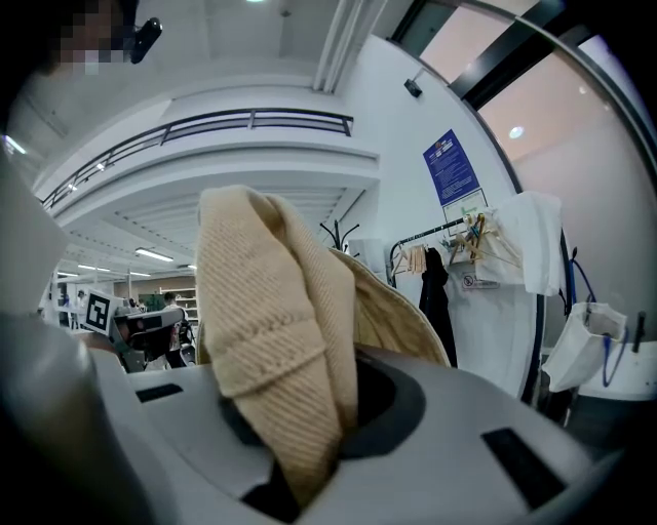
* **the spot at x=255, y=158 range from camera:** 47.5 inches
* **farther target (the spot at x=419, y=228, the spot at x=399, y=211):** the spot at x=399, y=211
* **d(the spot at x=324, y=198, the spot at x=459, y=309):** 87.1 inches
